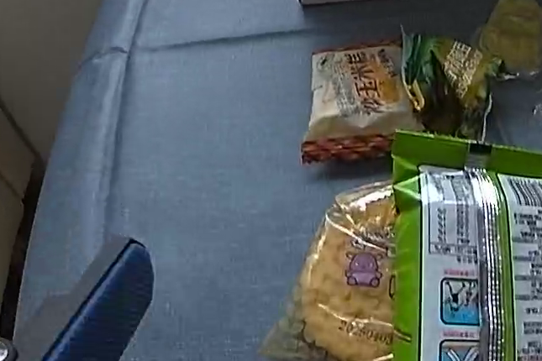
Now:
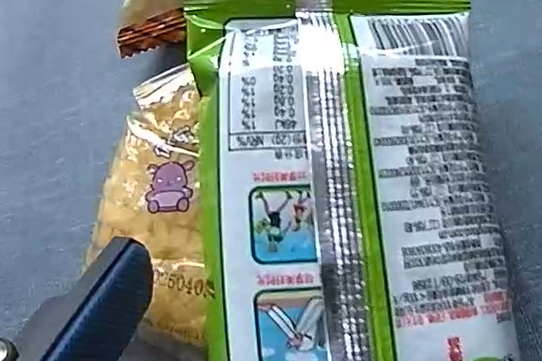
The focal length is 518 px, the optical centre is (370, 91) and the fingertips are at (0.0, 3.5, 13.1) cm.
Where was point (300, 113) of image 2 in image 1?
[472, 235]
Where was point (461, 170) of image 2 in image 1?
out of view
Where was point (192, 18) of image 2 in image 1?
[397, 157]
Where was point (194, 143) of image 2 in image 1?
[384, 242]
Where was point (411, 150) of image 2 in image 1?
[533, 265]
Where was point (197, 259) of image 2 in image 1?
[382, 319]
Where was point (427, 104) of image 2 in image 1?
out of view
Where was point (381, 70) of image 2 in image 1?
[519, 215]
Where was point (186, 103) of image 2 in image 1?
[379, 214]
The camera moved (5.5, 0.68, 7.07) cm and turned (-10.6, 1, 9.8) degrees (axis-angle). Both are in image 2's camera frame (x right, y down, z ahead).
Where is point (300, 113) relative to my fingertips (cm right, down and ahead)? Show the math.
In image 1: (472, 235)
Lens distortion: small
Corrected for the turn = (472, 235) rotated by (10.6, -1, -9.8) degrees = (474, 118)
Disparity in x = 474 − 300 = 174 px
Pixels from centre = 474 − 370 = 104 px
Depth = (focal length × move right − pixels from centre × move ahead) ÷ disparity = (518 × 5.5 − 104 × 7.07) ÷ 174 = (2849 − 735.28) ÷ 174 = 2113.72 ÷ 174 = 12.1 cm
Right of the camera = (x − centre x) × depth ÷ focal length = (300 − 370) × 12.1 ÷ 518 = -1.6 cm
Down from the camera = (y − centre y) × depth ÷ focal length = (113 − 91) × 12.1 ÷ 518 = 0.5 cm
From the fingertips = (right, down, depth) − fingertips = (-1.6, 0.5, 12.1) − (0.0, 3.5, 13.1) = (-1.6, -3.0, -1.0) cm
Is that point where the fingertips would close? no
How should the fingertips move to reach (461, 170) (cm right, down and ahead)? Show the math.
In image 1: out of view, so can't triangulate
Estimated depth ≈ 11.5 cm
Right of the camera = (x − centre x) × depth ÷ focal length = (461 − 370) × 11.5 ÷ 518 = 2.0 cm
Down from the camera = (y − centre y) × depth ÷ focal length = (170 − 91) × 11.5 ÷ 518 = 1.8 cm
From the fingertips = (right, down, depth) − fingertips = (2.0, 1.8, 11.5) − (0.0, 3.5, 13.1) = (2.0, -1.7, -1.6) cm
Is that point where the fingertips would close? no
